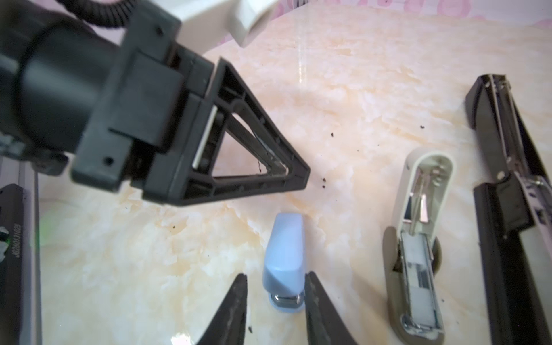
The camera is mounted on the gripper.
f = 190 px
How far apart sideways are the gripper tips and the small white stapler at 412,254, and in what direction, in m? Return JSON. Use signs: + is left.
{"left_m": -0.092}
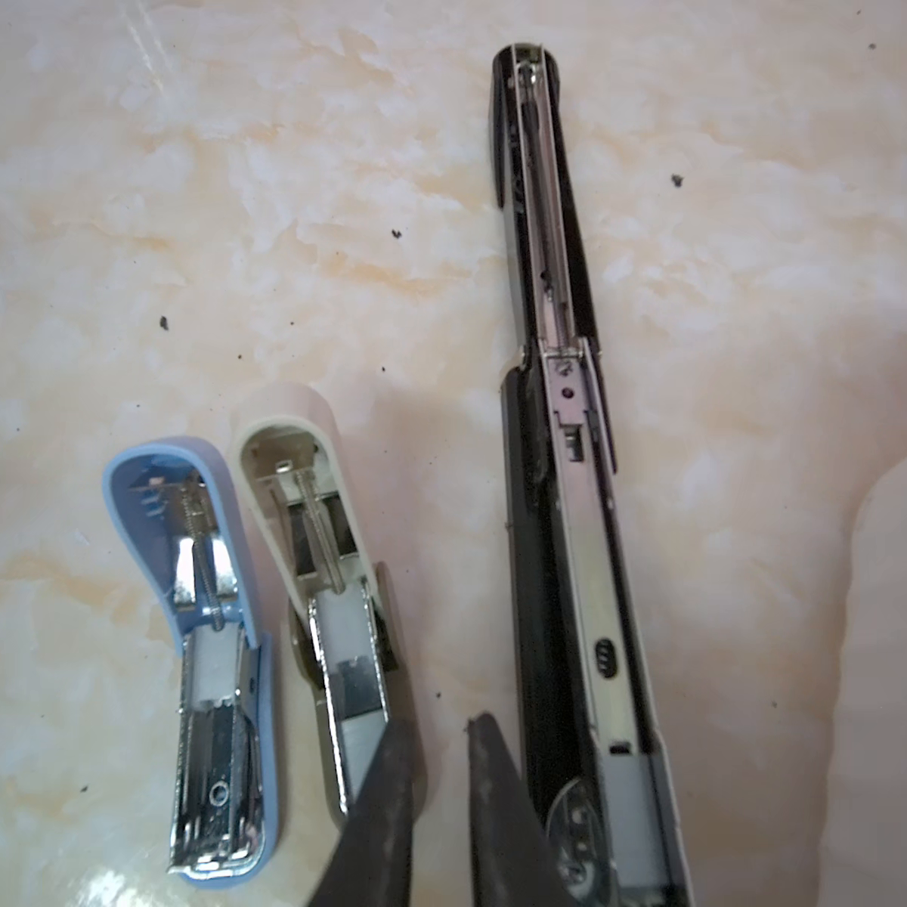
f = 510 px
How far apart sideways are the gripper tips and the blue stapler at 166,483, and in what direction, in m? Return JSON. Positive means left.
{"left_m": 0.062}
